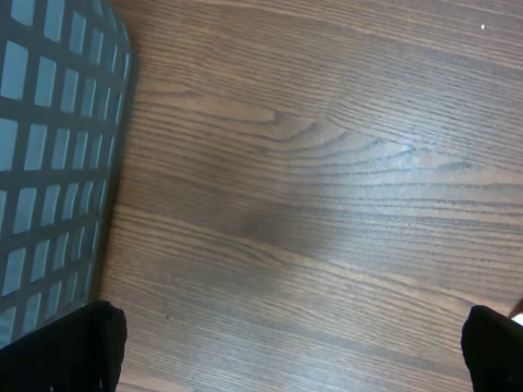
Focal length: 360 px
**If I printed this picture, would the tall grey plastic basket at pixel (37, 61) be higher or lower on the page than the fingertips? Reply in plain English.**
In the picture, the tall grey plastic basket at pixel (37, 61) appears higher than the fingertips.

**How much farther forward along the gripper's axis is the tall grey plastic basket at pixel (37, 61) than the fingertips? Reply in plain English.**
The tall grey plastic basket: 5.2 inches.

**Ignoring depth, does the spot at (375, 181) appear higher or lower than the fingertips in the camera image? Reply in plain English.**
In the camera image, the spot at (375, 181) appears higher than the fingertips.

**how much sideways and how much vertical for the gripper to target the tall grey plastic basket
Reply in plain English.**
Roughly 5.3 inches left and 2.2 inches up.

